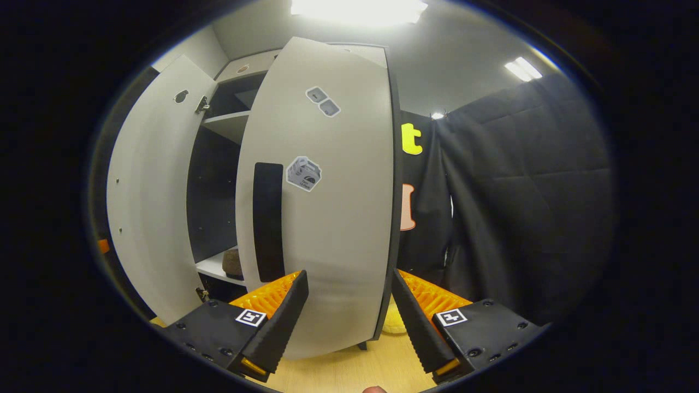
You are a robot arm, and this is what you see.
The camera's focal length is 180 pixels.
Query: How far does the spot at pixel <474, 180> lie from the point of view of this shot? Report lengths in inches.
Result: around 30.4 in
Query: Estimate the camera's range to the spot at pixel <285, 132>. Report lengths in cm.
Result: around 24.5 cm
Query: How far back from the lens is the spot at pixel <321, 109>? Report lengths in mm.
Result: around 253 mm
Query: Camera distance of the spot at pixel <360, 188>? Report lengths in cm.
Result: around 26.5 cm
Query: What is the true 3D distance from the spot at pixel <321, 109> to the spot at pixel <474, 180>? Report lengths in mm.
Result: around 891 mm
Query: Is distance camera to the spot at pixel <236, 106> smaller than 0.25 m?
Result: no
